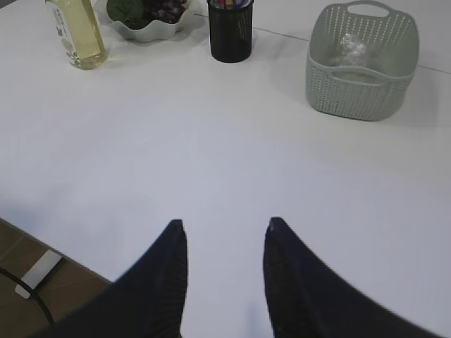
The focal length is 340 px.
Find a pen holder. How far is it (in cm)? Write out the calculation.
Location: (230, 24)
Endpoints: (210, 31), (251, 31)
Size in the image = 251 - 210 = 41 px
Actual size: about 7.5 cm
Depth = focal length * actual size / size in the image = 340 * 7.5 / 41 = 62.2 cm
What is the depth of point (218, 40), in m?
0.628
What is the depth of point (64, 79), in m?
0.630
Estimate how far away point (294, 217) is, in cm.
41.8
